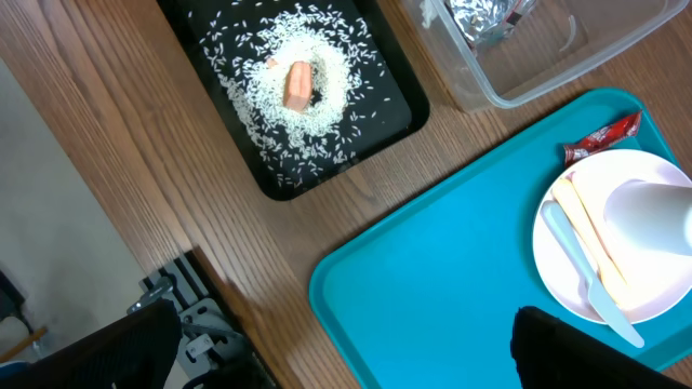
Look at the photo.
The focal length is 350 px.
<question>If the gripper pulled the red wrapper sideways toward itself, which way would the red wrapper slide, left or right, from the camera's view?</question>
<answer>left</answer>
<question>If I add a logo on one half, which half keeps it off the red wrapper, left or right?</question>
<answer>left</answer>
<question>Which side of the image is free of the pink plate at pixel column 656, row 271, right or left?</question>
<answer>left</answer>
